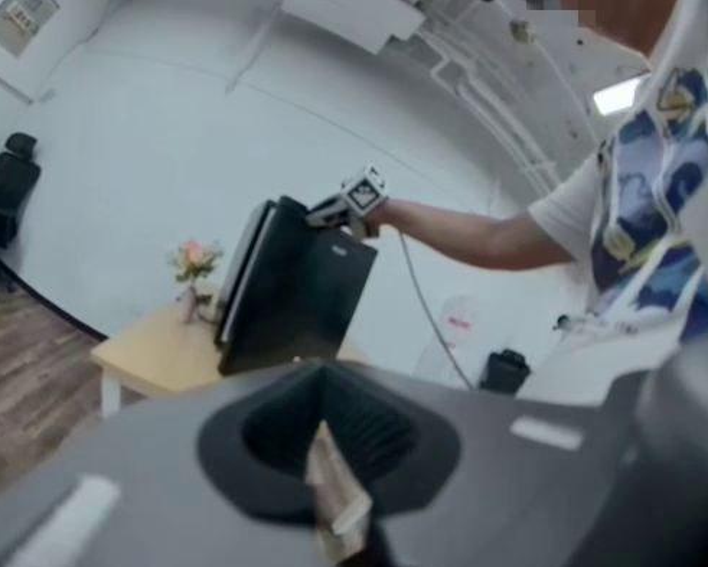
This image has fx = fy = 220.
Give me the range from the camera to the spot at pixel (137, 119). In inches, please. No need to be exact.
It's roughly 31 inches from the lens.
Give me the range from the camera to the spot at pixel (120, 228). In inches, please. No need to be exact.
It's roughly 36 inches from the lens.
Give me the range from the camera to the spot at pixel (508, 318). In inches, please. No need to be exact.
It's roughly 96 inches from the lens.
